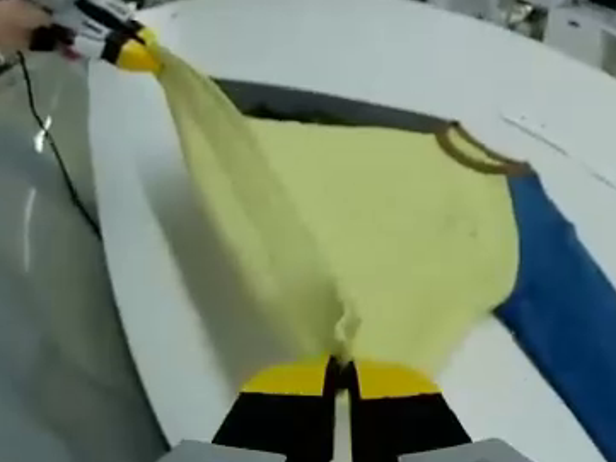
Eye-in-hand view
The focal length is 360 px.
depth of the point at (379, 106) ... 0.508 metres
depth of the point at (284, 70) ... 0.627 metres
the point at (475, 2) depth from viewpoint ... 2.402 metres
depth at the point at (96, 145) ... 0.477 metres
